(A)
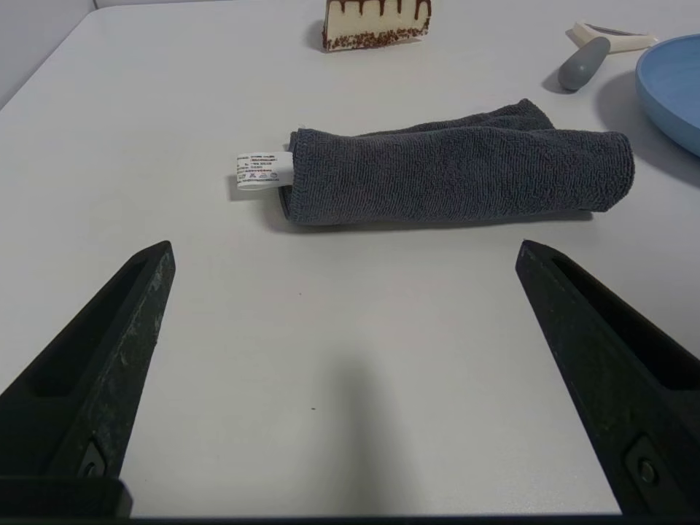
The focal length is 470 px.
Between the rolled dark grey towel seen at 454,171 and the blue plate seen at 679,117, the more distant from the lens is the blue plate.
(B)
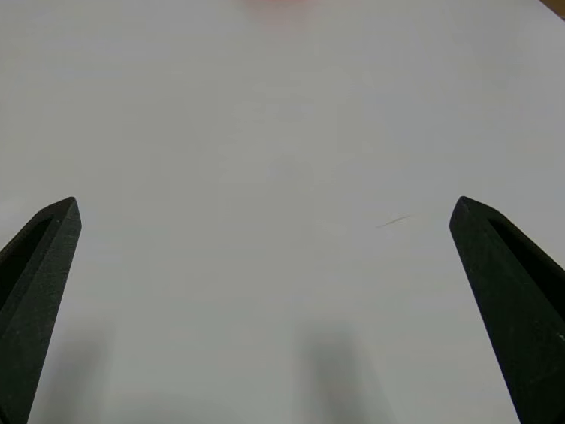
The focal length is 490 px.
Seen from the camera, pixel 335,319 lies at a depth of 22.2 cm.
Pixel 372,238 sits 26.1 cm from the camera.
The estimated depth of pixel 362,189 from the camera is 29.0 cm.
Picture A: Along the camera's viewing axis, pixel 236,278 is 22.9 cm out.
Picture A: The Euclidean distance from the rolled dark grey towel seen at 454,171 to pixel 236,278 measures 11.9 cm.
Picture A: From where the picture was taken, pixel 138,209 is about 26.4 cm away.
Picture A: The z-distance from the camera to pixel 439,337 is 20.8 cm.
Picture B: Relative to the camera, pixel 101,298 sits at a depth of 22.3 cm.
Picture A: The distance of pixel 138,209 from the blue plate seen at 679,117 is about 32.0 cm.
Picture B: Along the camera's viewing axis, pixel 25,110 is 34.4 cm out.
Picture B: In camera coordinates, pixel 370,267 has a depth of 24.6 cm.
